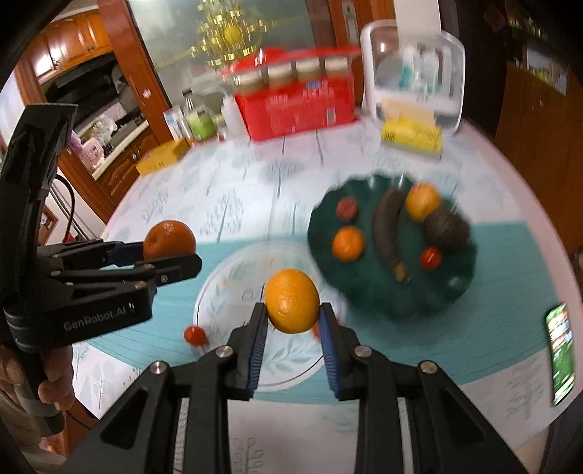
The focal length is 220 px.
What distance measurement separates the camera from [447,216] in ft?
0.73

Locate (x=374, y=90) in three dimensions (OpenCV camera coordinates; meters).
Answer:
(0.189, -0.367, 0.389)

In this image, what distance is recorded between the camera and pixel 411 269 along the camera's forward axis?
250 mm

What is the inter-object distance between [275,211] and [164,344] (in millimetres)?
273

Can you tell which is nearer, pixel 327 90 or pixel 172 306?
pixel 172 306

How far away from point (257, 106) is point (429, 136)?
380 millimetres

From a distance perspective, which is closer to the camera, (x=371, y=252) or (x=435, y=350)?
(x=435, y=350)

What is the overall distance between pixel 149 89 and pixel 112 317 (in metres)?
0.85

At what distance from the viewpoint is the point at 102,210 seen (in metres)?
1.00

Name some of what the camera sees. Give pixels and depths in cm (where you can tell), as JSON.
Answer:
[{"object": "yellow-orange citrus fruit", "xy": [292, 301], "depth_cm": 10.5}, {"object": "phone", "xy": [561, 354]}, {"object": "orange", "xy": [168, 240], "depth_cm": 13.6}, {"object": "red fruit", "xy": [195, 335], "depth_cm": 24.2}, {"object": "dark green plate", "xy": [364, 292], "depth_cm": 24.2}]

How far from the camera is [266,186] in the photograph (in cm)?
41.1

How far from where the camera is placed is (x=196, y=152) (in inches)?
23.55

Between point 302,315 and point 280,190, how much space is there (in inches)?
12.77

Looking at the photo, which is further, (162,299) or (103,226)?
(103,226)

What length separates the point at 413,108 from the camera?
1.208 ft

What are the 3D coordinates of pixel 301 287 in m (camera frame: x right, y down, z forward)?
(0.005, 0.018, 0.109)

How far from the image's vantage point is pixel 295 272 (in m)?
0.12

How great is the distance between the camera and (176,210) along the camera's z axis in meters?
0.43
